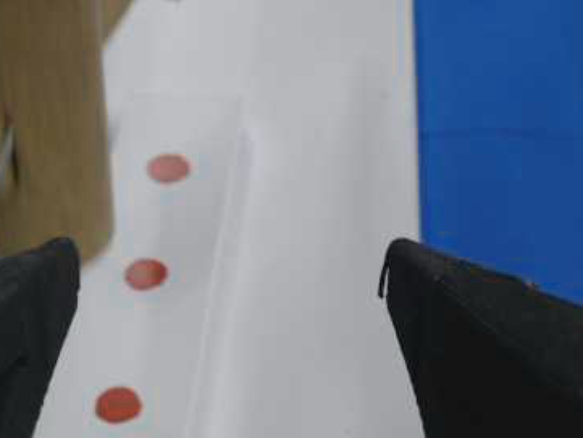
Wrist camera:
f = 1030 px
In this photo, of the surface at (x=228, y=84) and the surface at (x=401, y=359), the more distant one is the surface at (x=228, y=84).
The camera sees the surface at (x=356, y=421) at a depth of 388 mm.
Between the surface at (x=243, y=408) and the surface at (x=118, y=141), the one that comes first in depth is the surface at (x=243, y=408).
